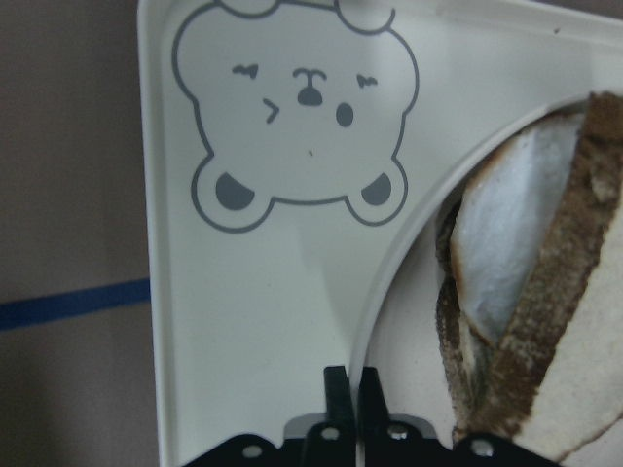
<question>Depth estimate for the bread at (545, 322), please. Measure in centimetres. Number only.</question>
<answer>14</answer>
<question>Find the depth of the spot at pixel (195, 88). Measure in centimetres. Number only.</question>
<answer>19</answer>
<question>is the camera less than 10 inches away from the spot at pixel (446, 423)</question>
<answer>Yes</answer>
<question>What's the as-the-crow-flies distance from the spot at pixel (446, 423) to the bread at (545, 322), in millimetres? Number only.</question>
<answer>82</answer>
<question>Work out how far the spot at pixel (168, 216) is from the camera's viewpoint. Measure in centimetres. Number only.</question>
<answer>19</answer>
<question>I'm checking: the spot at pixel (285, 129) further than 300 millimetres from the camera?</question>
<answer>No</answer>
